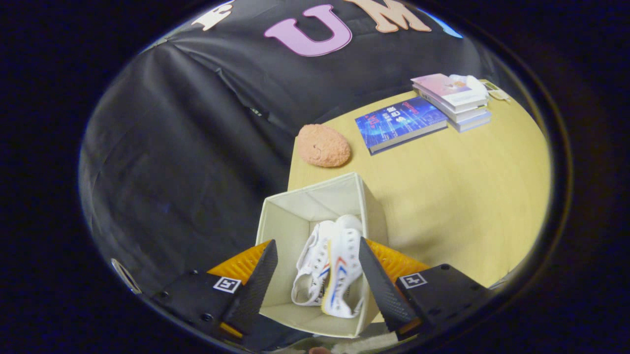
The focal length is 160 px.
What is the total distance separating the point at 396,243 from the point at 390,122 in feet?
1.208

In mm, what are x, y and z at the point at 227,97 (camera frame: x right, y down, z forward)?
(-371, -402, 487)

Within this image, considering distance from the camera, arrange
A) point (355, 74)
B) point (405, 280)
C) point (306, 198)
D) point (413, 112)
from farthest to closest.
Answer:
point (355, 74) > point (413, 112) > point (306, 198) > point (405, 280)

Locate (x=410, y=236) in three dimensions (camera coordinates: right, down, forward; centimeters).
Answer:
(18.0, 12.0, 26.2)

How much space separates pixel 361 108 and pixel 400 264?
0.644m

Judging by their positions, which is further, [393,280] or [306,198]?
[306,198]

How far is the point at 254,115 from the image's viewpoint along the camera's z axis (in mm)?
628

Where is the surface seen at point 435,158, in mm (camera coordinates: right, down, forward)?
(282, -70, 310)

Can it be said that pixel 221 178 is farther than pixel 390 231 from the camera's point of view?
Yes

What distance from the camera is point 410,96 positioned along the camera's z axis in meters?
0.452

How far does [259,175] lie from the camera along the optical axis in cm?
65.1

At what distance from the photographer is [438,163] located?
0.301m

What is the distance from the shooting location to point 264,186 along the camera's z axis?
65.7 cm

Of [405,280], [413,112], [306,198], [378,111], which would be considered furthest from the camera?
[378,111]

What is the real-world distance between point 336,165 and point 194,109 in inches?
22.30

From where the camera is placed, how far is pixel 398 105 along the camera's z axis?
422 mm

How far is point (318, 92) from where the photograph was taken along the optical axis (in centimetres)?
60.7

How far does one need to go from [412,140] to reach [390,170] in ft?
0.410

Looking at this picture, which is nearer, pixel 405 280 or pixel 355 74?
pixel 405 280

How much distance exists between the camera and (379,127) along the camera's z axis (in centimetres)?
41.7

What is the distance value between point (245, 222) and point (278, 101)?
0.593 meters

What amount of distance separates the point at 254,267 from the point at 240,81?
2.454 ft

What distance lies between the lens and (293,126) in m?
0.743
